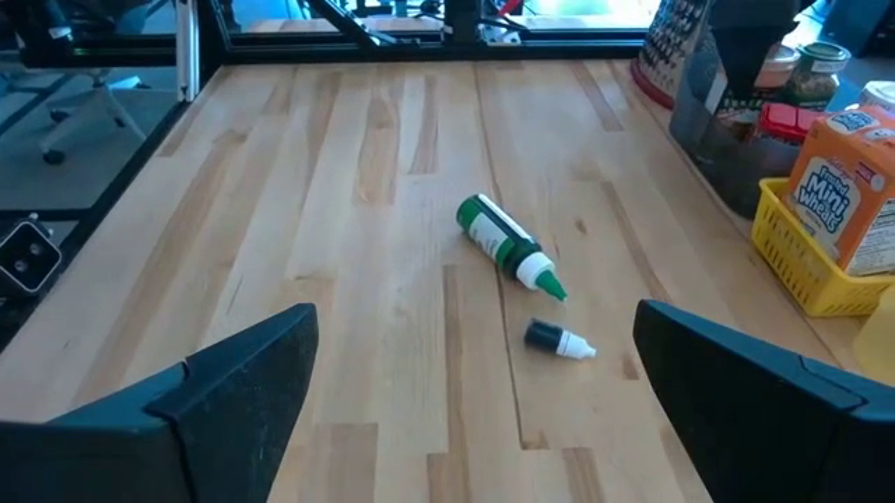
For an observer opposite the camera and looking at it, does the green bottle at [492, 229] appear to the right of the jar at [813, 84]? Yes
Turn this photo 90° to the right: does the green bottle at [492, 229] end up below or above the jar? Above
